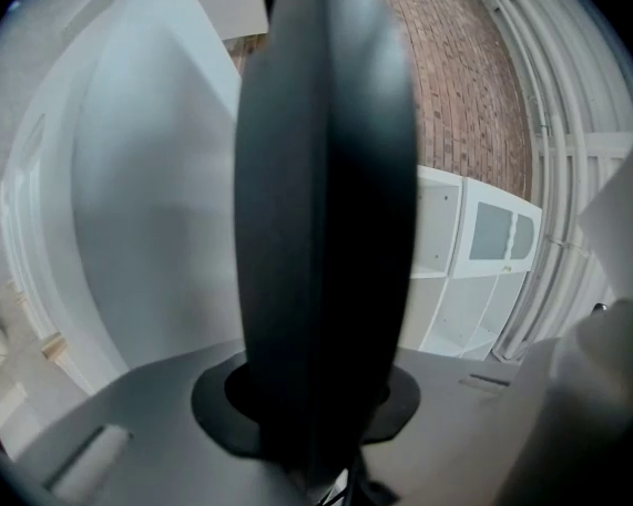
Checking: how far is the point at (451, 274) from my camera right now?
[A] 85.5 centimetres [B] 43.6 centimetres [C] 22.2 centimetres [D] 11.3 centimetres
[B] 43.6 centimetres
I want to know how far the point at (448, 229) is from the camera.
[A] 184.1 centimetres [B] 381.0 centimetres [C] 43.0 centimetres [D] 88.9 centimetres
[C] 43.0 centimetres
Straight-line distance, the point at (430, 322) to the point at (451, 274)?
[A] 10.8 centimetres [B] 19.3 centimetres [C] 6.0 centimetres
[B] 19.3 centimetres
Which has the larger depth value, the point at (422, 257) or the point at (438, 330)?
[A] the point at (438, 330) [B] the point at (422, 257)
[A] the point at (438, 330)
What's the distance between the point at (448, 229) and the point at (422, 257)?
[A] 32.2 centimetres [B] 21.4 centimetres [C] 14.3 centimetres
[C] 14.3 centimetres
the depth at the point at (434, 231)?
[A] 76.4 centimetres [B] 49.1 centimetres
[B] 49.1 centimetres
